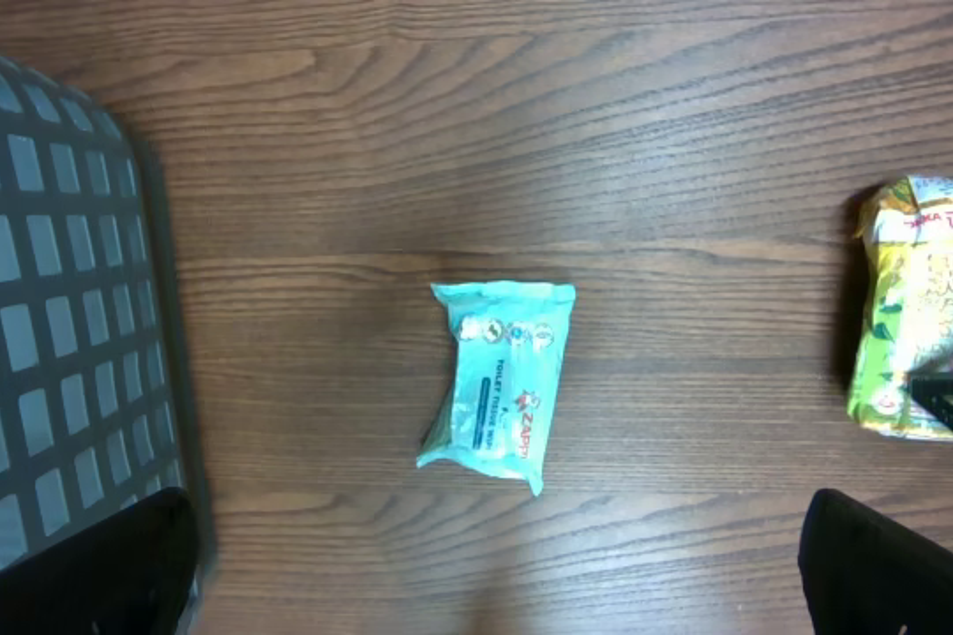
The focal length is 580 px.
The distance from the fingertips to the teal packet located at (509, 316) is 25 centimetres.
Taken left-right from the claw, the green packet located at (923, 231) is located 23 centimetres right.
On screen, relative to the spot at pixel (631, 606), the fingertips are higher.
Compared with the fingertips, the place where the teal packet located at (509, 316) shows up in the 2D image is higher.
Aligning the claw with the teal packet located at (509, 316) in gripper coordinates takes 1 centimetre right and 8 centimetres down.
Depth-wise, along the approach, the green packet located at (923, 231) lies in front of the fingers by 22 centimetres.
